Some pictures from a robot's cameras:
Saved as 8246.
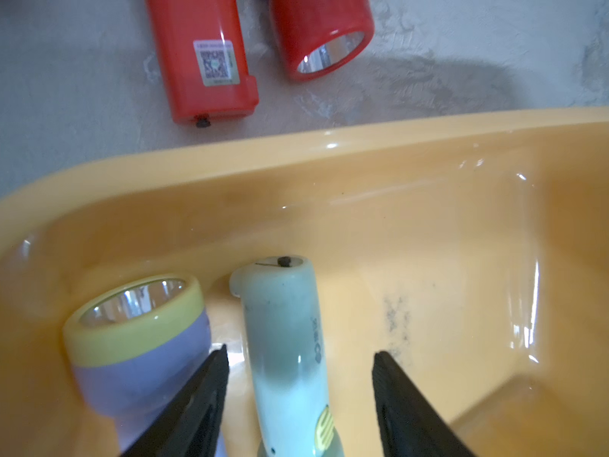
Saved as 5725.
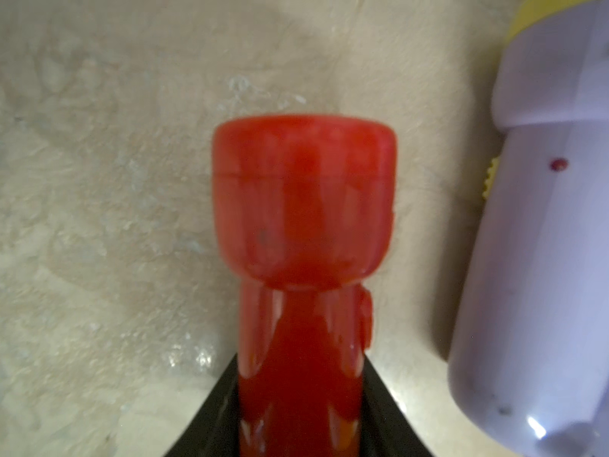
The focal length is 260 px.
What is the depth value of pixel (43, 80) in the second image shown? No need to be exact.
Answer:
3 inches
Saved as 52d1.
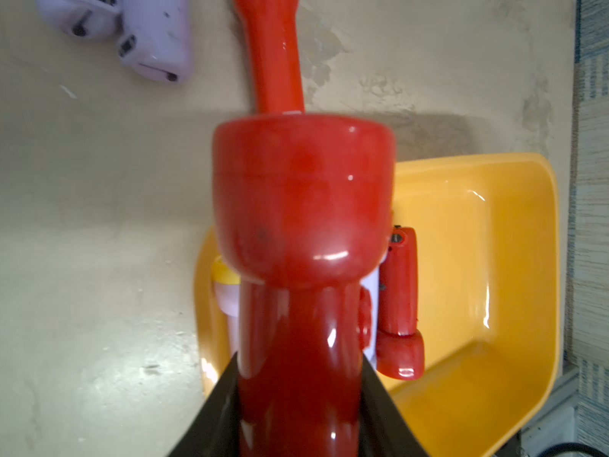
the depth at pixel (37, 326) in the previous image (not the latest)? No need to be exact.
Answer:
4 inches
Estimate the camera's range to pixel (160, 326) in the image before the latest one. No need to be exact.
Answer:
4 inches
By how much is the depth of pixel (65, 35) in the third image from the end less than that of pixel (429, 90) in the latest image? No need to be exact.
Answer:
7 inches
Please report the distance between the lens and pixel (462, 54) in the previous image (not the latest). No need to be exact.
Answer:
3 inches
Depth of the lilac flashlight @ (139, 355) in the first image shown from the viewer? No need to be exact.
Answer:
3 inches
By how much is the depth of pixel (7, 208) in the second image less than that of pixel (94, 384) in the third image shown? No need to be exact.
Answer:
3 inches
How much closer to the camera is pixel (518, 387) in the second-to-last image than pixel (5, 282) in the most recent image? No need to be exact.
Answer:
3 inches
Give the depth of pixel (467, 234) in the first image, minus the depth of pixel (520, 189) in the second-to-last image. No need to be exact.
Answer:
5 inches
